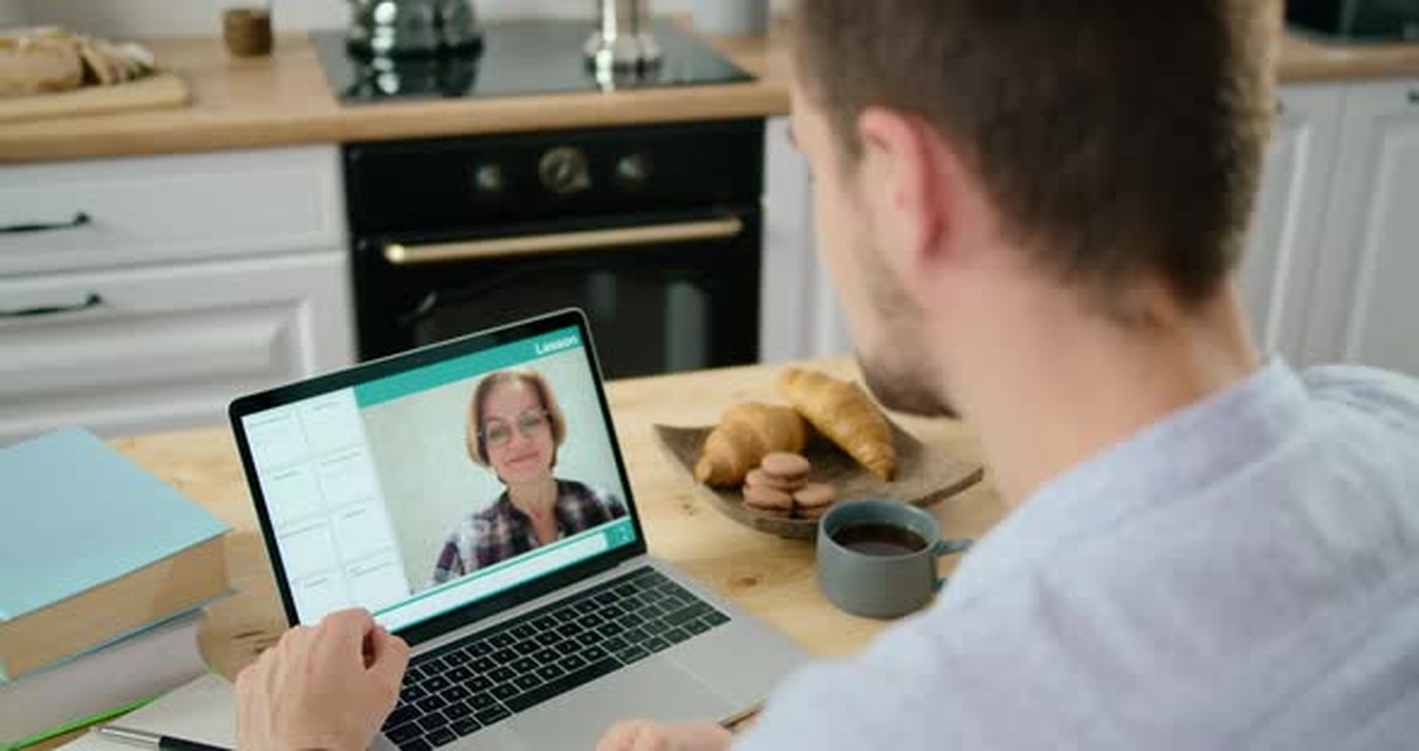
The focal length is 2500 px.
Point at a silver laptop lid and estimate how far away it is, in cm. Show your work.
Pixel: (438, 480)
Edge pixels: (260, 513), (616, 446)
Span in pixels = sqrt((616 - 260)^2 + (513 - 446)^2) = 362 px
Real span: about 29.3 cm
Depth = focal length * real span / span in pixels = 2500 * 29.3 / 362 = 202.3 cm
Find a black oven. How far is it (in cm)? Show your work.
Pixel: (566, 241)
Edge pixels: (354, 237), (758, 246)
Span in pixels = sqrt((758 - 354)^2 + (246 - 237)^2) = 404 px
Real span: about 53.4 cm
Depth = focal length * real span / span in pixels = 2500 * 53.4 / 404 = 330.4 cm
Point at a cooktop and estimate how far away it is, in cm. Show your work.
Pixel: (518, 66)
Edge pixels: (325, 71), (749, 75)
Span in pixels = sqrt((749 - 325)^2 + (75 - 71)^2) = 424 px
Real span: about 57.6 cm
Depth = focal length * real span / span in pixels = 2500 * 57.6 / 424 = 339.6 cm
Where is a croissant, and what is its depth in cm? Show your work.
Pixel: (749, 441)
Edge pixels: (696, 470), (797, 415)
Span in pixels = sqrt((797 - 696)^2 + (470 - 415)^2) = 115 px
Real span: about 10.1 cm
Depth = focal length * real span / span in pixels = 2500 * 10.1 / 115 = 219.6 cm
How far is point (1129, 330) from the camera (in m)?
1.591
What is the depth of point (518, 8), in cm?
383.0
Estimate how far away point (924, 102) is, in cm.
159.0
